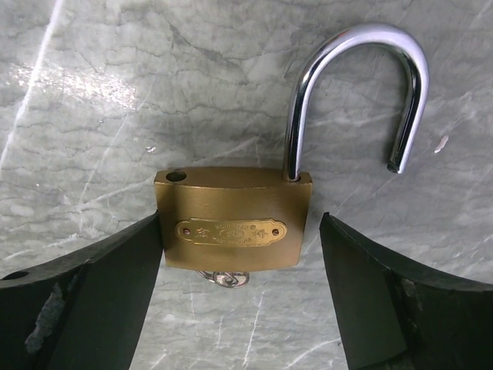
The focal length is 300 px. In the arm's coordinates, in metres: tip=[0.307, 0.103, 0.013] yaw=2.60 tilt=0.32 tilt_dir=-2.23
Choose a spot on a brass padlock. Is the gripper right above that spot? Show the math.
Brass padlock: pixel (231, 223)
Where the gripper would land: (241, 221)
Offset right in the image: about -0.004 m
Offset up in the image: about 0.010 m
Image right, in the arm's axes = (cos(yaw), sin(yaw)) = (cos(2.60), sin(2.60)) = (-0.857, 0.516)
Image up, in the arm's axes = (-sin(yaw), cos(yaw)) = (-0.516, -0.857)
Move = offset right * image right + offset up * image up = -0.004 * (-0.857, 0.516) + 0.010 * (-0.516, -0.857) = (-0.002, -0.011) m
Target = tip + move = (0.307, 0.103) + (-0.002, -0.011) = (0.305, 0.092) m
Length of the move = sqrt((-0.002)^2 + (-0.011)^2) = 0.011 m
Lined up (within 0.02 m)? 0.011 < 0.02, so yes
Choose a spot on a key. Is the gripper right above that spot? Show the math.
Key: pixel (223, 277)
Where the gripper would land: (241, 221)
Offset right in the image: about -0.011 m
Offset up in the image: about -0.037 m
Image right, in the arm's axes = (cos(yaw), sin(yaw)) = (cos(2.60), sin(2.60)) = (-0.857, 0.516)
Image up, in the arm's axes = (-sin(yaw), cos(yaw)) = (-0.516, -0.857)
Move = offset right * image right + offset up * image up = -0.011 * (-0.857, 0.516) + (-0.037) * (-0.516, -0.857) = (0.029, 0.026) m
Target = tip + move = (0.307, 0.103) + (0.029, 0.026) = (0.336, 0.129) m
Length of the move = sqrt(0.029^2 + 0.026^2) = 0.039 m
Lined up (within 0.02 m)? 0.039 >= 0.02, so no
